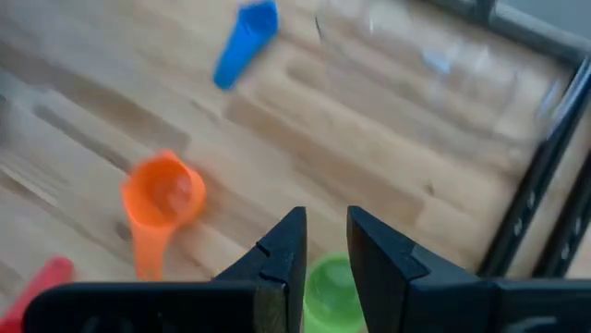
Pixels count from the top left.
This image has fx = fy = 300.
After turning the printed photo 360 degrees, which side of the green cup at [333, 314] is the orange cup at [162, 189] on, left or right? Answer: Left
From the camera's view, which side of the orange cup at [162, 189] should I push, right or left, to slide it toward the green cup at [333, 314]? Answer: Left
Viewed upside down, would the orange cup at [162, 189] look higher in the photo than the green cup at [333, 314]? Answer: No
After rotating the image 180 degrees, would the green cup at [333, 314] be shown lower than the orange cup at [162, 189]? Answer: No
